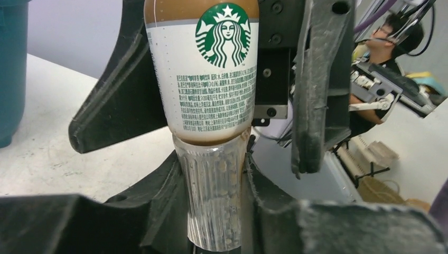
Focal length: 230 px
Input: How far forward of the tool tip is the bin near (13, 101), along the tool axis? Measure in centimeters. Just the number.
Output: 20.2
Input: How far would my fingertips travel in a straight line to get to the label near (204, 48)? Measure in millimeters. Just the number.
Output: 79
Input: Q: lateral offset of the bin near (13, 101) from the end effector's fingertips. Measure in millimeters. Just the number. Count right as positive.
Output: -364
